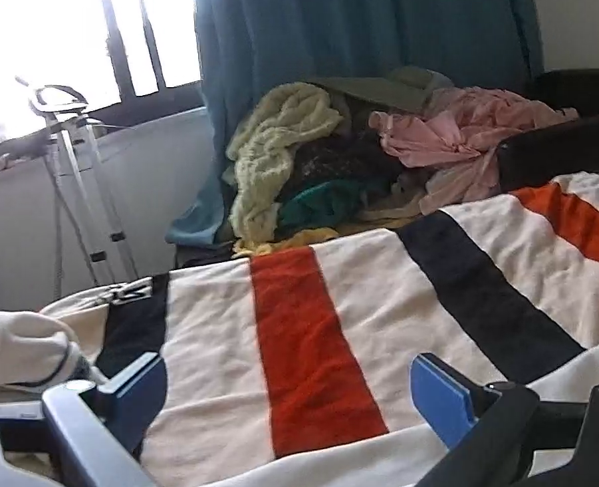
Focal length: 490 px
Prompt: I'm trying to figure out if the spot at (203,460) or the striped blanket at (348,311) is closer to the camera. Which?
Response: spot at (203,460)

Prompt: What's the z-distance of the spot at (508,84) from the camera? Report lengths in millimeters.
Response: 1964

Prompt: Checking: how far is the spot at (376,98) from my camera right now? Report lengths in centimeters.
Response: 158.4

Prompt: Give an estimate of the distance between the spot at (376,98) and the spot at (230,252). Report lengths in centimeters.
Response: 69.5

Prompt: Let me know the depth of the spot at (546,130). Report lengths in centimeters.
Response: 122.7

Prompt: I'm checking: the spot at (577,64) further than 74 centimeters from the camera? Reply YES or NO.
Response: YES

